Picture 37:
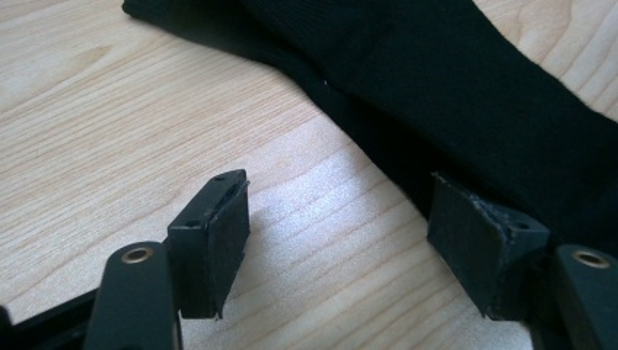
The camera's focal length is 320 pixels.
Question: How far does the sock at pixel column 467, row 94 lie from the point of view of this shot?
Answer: The camera depth at the sock at pixel column 467, row 94 is 11.8 centimeters.

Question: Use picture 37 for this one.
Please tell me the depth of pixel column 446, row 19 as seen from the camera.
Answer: From where the picture was taken, pixel column 446, row 19 is about 14.7 centimeters away.

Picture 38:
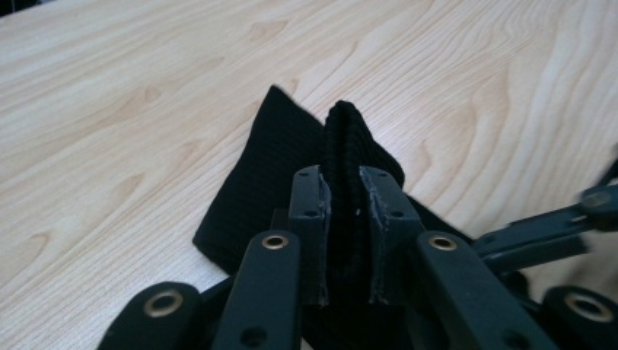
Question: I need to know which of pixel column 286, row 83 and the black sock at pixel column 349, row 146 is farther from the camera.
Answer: Checking pixel column 286, row 83 against the black sock at pixel column 349, row 146, the farther from the camera turns out to be pixel column 286, row 83.

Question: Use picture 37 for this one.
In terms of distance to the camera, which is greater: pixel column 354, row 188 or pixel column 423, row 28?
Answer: Between pixel column 354, row 188 and pixel column 423, row 28, the greater distance from the camera belongs to pixel column 423, row 28.

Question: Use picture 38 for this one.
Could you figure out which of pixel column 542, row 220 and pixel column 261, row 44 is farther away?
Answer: When pixel column 542, row 220 and pixel column 261, row 44 are compared by camera distance, the farther is pixel column 261, row 44.

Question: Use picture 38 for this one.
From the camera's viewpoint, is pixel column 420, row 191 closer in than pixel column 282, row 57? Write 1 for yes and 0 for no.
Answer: 1

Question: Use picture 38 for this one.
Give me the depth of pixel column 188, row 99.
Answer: The depth of pixel column 188, row 99 is 21.1 centimeters.

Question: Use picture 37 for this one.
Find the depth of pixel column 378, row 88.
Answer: From where the picture was taken, pixel column 378, row 88 is about 12.0 centimeters away.

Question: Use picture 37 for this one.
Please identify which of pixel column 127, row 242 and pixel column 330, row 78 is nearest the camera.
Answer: In the comparison between pixel column 127, row 242 and pixel column 330, row 78, the closer to the camera is pixel column 127, row 242.

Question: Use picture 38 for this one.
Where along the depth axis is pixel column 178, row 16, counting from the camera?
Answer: The z-distance from the camera to pixel column 178, row 16 is 27.2 centimeters.

